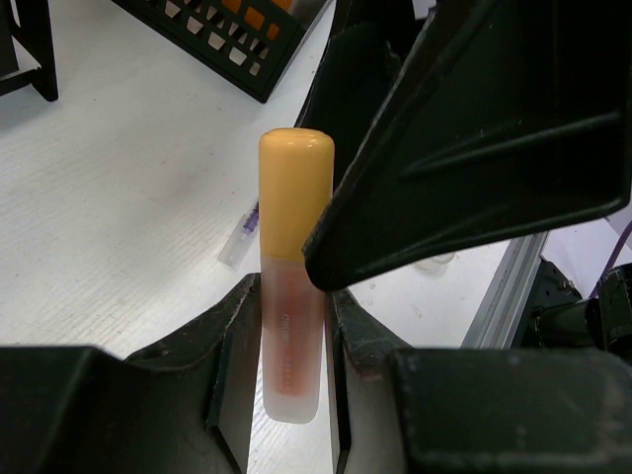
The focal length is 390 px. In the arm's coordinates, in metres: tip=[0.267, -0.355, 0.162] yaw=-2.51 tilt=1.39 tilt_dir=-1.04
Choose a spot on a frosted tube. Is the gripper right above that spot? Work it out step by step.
Frosted tube: pixel (286, 296)
Going straight down, the gripper lands at: (294, 284)
Error right in the image: about -0.010 m
Error up in the image: about -0.012 m
Image right, in the arm's axes = (cos(yaw), sin(yaw)) = (cos(-2.51), sin(-2.51)) = (-0.807, -0.590)
Image up, in the arm's axes = (-sin(yaw), cos(yaw)) = (0.590, -0.807)
Move = error right * image right + error up * image up = -0.010 * (-0.807, -0.590) + (-0.012) * (0.590, -0.807) = (0.001, 0.016) m
Target = tip + move = (0.267, -0.355) + (0.001, 0.016) = (0.268, -0.339) m
Length of the move = sqrt(0.001^2 + 0.016^2) = 0.016 m
Lined up (within 0.02 m)? 0.016 < 0.02, so yes
